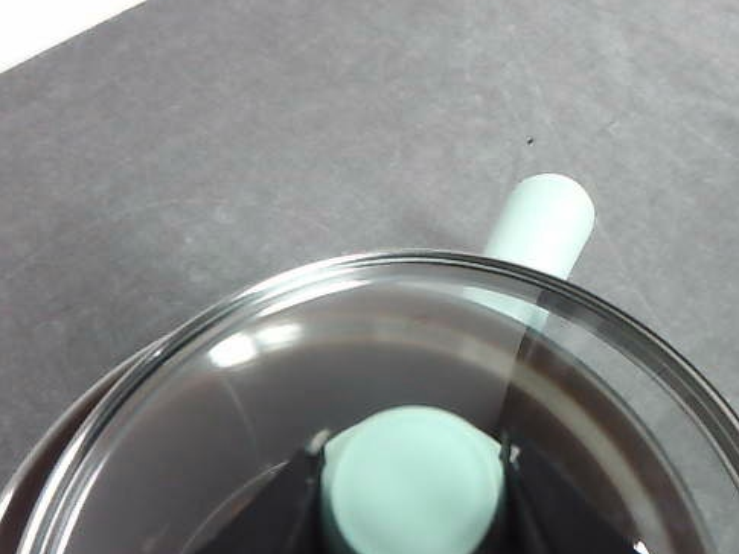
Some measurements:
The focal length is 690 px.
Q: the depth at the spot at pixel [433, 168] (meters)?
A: 0.416 m
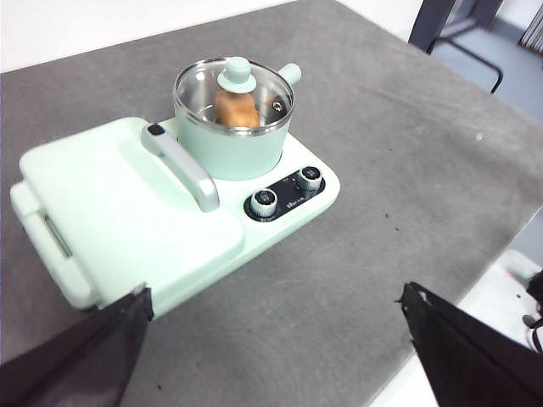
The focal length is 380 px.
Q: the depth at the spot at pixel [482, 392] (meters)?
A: 0.082 m
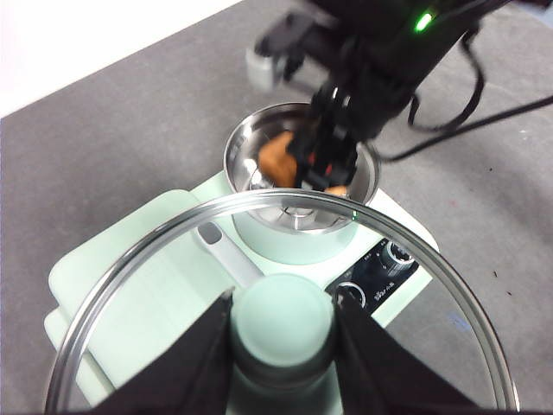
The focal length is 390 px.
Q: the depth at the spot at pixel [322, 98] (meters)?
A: 0.333 m
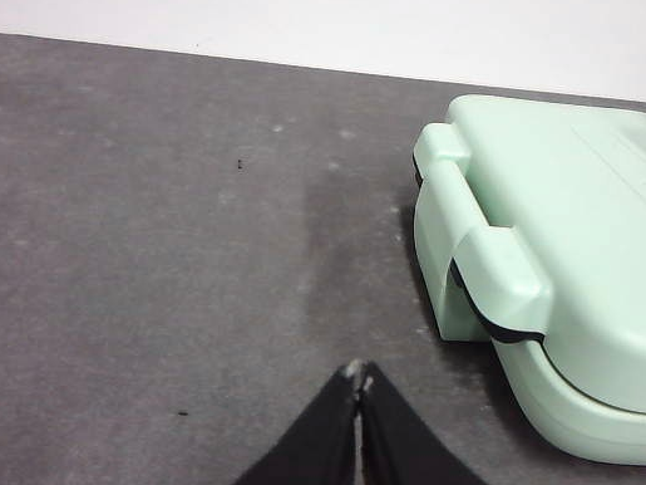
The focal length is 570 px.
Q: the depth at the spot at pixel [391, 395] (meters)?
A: 0.103 m
